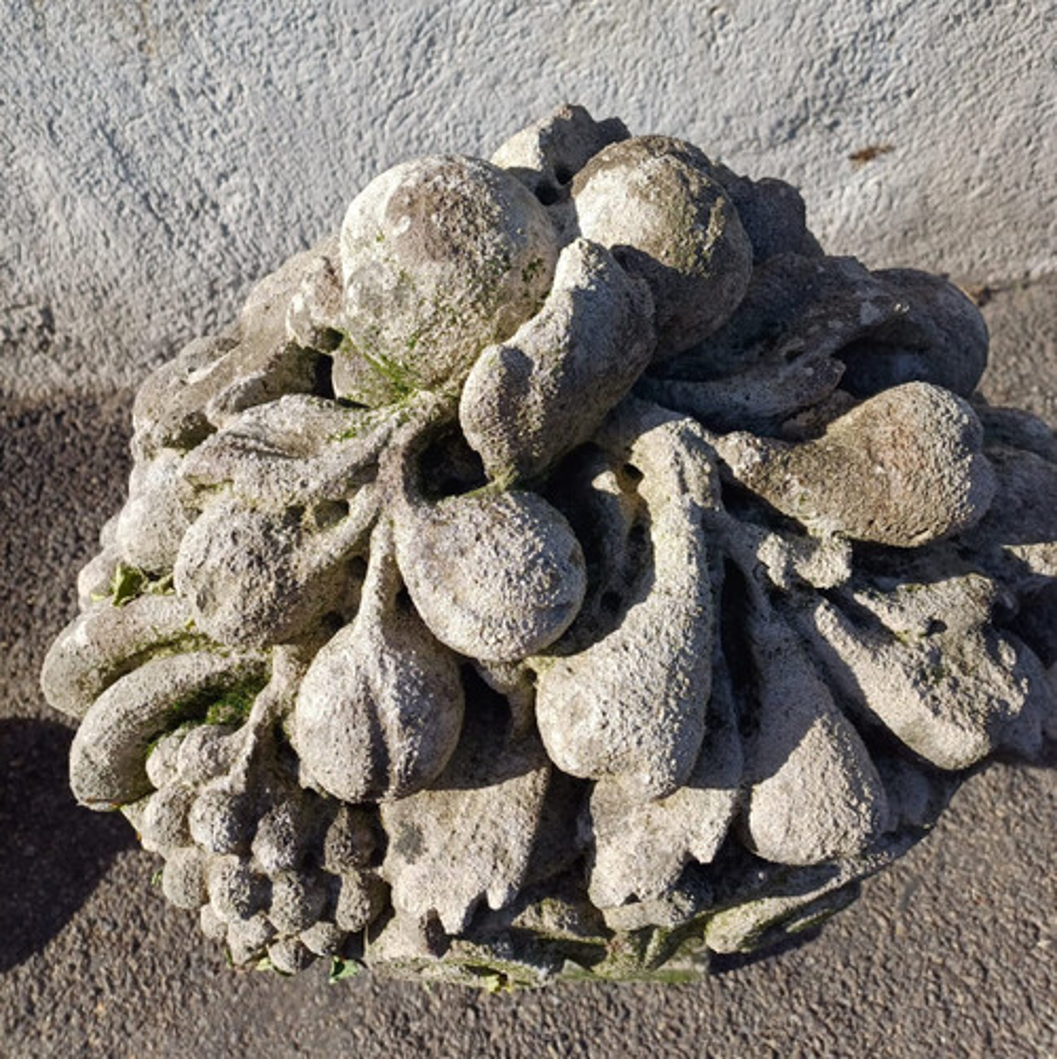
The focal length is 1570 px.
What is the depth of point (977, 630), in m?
0.652
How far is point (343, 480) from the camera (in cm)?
60.8
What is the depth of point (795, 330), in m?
0.684
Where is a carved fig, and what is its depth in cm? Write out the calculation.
Pixel: (379, 696)
Opposite edges: (366, 800), (387, 527)
Span in the image = √((387 - 366)² + (800 - 527)²) = 274 px
Real span ≈ 10.5 cm
Distance = focal length × real span / span in the image = 1570 × 10.5 / 274 = 60.2 cm
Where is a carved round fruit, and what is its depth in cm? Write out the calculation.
Pixel: (436, 273)
Opposite edges: (349, 396), (506, 174)
Span in the image = √((506 - 349)² + (396 - 174)²) = 272 px
Real span ≈ 10.5 cm
Distance = focal length × real span / span in the image = 1570 × 10.5 / 272 = 60.6 cm
